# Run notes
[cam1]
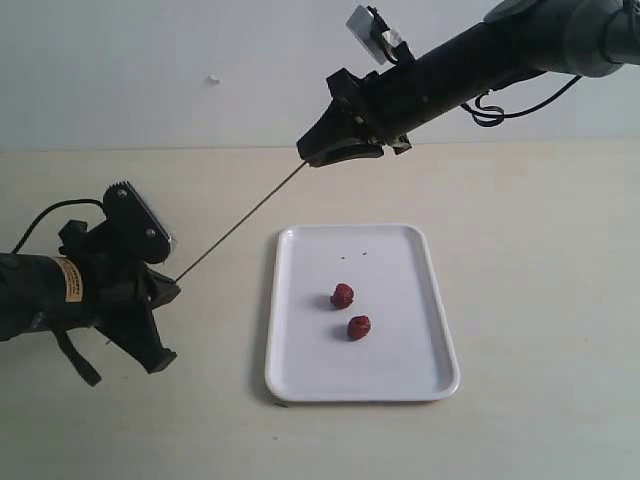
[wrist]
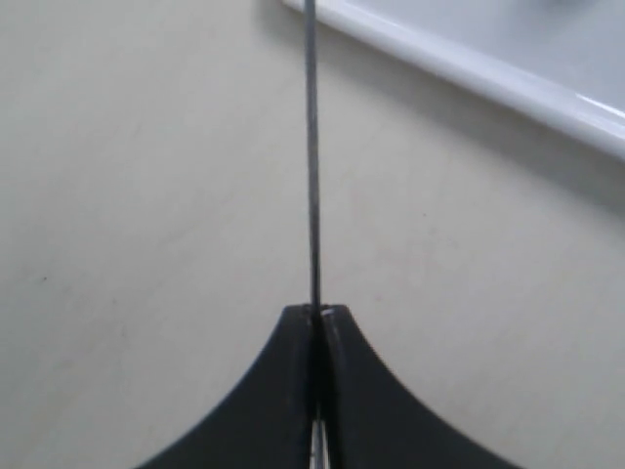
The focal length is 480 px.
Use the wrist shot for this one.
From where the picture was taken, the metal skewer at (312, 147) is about 20.8 cm away.
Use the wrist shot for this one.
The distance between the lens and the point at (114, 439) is 19.5 cm.
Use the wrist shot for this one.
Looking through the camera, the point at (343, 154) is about 20.2 cm away.
